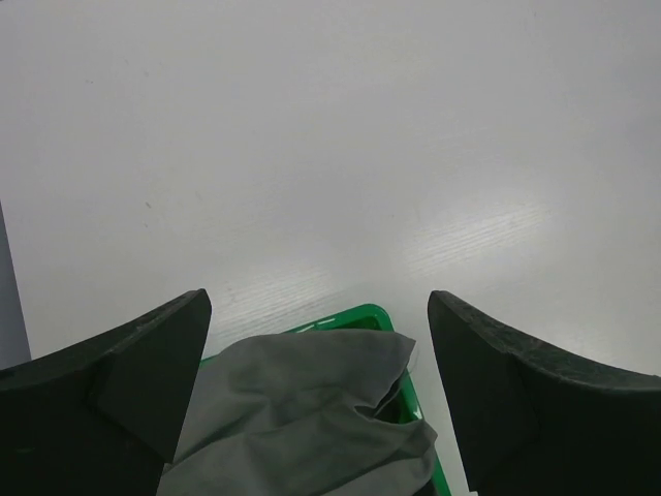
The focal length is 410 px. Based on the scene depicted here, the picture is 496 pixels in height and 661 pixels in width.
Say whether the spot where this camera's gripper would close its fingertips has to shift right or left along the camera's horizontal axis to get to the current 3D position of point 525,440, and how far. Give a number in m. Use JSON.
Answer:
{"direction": "right", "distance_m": 0.042}

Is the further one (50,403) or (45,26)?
(45,26)

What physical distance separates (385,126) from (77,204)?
0.35m

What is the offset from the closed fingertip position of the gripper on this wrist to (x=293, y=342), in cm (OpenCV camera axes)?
(-2.8, 6.0, 19.9)

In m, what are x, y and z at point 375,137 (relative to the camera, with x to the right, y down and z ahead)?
(0.047, -0.129, 0.449)

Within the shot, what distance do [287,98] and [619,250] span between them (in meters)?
0.40

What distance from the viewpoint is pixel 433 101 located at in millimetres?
458

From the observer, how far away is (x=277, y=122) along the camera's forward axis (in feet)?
1.49

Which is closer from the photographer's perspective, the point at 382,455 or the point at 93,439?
the point at 93,439

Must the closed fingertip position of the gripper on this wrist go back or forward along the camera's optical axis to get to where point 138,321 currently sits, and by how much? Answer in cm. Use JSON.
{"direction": "back", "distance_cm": 4.0}

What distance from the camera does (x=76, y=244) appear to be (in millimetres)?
437

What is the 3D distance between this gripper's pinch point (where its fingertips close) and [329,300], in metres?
0.27

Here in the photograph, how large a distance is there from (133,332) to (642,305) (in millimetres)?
499

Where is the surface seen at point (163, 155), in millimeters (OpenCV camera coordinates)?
(-190, -110, 451)

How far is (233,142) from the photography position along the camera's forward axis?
1.472 ft

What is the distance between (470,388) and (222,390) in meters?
0.28

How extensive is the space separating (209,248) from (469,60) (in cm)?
36.7

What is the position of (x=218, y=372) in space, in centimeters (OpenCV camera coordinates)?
(-9.6, 9.9, 33.8)

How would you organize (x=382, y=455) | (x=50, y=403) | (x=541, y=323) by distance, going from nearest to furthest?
(x=50, y=403) → (x=382, y=455) → (x=541, y=323)

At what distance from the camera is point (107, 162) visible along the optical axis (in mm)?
453

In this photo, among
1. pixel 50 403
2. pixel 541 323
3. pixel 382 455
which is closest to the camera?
pixel 50 403

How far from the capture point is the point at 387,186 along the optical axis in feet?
1.44

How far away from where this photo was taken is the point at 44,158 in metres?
0.45

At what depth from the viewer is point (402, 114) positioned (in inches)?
17.91

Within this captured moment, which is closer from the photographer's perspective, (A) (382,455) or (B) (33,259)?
(A) (382,455)

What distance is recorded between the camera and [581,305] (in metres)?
0.42

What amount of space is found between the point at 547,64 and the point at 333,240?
33.0cm
